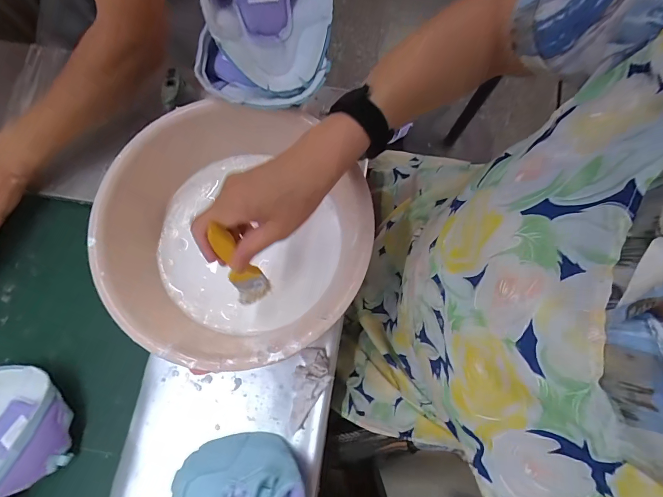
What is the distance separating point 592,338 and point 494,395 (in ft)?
0.257

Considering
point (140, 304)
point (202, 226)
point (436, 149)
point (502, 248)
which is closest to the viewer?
point (502, 248)

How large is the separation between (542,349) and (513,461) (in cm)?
7.5

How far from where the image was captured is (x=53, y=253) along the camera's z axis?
545mm

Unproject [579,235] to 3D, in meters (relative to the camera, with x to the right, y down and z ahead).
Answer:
(0.149, -0.008, 0.215)

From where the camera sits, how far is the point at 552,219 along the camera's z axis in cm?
22.9

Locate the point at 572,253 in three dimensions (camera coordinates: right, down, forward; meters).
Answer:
(0.147, 0.003, 0.218)

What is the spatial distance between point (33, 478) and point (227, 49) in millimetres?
578

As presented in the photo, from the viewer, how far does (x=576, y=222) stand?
21.7 centimetres

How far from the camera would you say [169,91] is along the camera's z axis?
0.499 m

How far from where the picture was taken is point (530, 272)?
0.236 meters

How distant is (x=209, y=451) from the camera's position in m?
0.453

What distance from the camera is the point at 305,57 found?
0.420 meters

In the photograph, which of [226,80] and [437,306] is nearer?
[437,306]

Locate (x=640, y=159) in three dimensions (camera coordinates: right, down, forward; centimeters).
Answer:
(16.5, -4.8, 19.1)

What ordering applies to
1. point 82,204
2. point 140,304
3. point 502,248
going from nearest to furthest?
point 502,248, point 140,304, point 82,204

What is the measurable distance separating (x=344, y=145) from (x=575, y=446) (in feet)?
0.849

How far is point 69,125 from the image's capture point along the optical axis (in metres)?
0.526

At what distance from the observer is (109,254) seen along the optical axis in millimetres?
402

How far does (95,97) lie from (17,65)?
0.203 meters

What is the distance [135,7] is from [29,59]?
26.5 cm

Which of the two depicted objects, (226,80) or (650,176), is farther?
(226,80)

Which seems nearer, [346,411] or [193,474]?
[193,474]
